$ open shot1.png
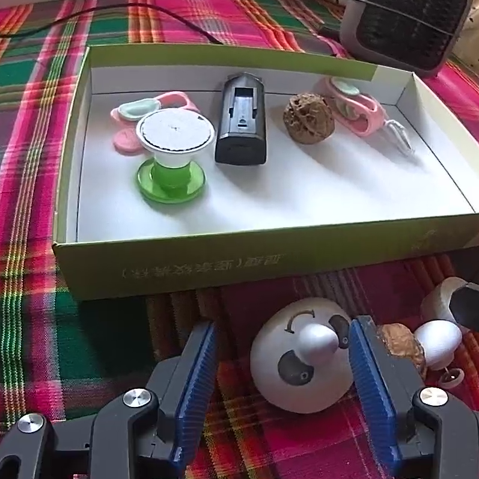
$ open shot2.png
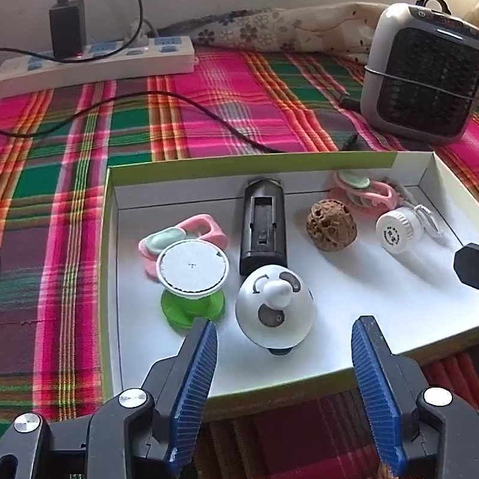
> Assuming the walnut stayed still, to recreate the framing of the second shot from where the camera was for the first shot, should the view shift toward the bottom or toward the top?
Toward the top.
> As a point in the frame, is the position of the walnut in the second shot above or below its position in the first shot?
Below.
